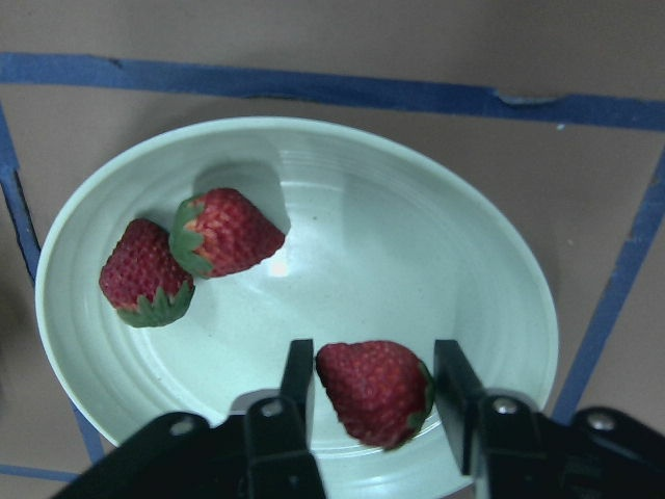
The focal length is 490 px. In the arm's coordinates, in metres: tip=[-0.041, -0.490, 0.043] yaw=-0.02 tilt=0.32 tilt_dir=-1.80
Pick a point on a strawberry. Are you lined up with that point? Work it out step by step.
Strawberry: pixel (379, 387)
Spot straight below the gripper: (375, 365)
Error right in the image ≈ 0.002 m
Error up in the image ≈ 0.016 m (measured parallel to the ground, though from here the point appears below the landing spot)
Image right, in the arm's axes = (cos(yaw), sin(yaw)) = (cos(-0.02), sin(-0.02)) = (1.000, -0.020)
Image up, in the arm's axes = (-sin(yaw), cos(yaw)) = (0.020, 1.000)
Move = error right × image right + error up × image up = 0.002 × (1.000, -0.020) + 0.016 × (0.020, 1.000) = (0.002, 0.016) m
Goal = tip + move = (-0.041, -0.490) + (0.002, 0.016) = (-0.039, -0.474) m
Distance to move = √(0.002² + 0.016²) = 0.016 m
Lined up (within 0.02 m)? 0.016 < 0.02, so yes
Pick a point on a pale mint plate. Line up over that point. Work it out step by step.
Pale mint plate: pixel (396, 254)
Spot straight below the gripper: (375, 365)
Error right in the image ≈ 0.007 m
Error up in the image ≈ 0.022 m
Image right, in the arm's axes = (cos(yaw), sin(yaw)) = (cos(-0.02), sin(-0.02)) = (1.000, -0.020)
Image up, in the arm's axes = (-sin(yaw), cos(yaw)) = (0.020, 1.000)
Move = error right × image right + error up × image up = 0.007 × (1.000, -0.020) + 0.022 × (0.020, 1.000) = (0.007, 0.022) m
Goal = tip + move = (-0.041, -0.490) + (0.007, 0.022) = (-0.034, -0.468) m
Distance to move = √(0.007² + 0.022²) = 0.023 m
Lined up already (within 0.02 m)? 0.023 ≥ 0.02, so no
